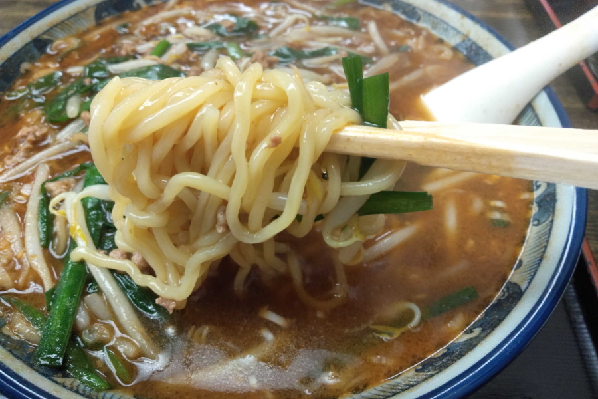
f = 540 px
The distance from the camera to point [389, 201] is 16 cm.
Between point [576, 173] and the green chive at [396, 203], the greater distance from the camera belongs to the green chive at [396, 203].
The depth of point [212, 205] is 15 cm.
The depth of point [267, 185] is 15 cm.
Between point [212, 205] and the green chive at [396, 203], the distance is 5 cm.
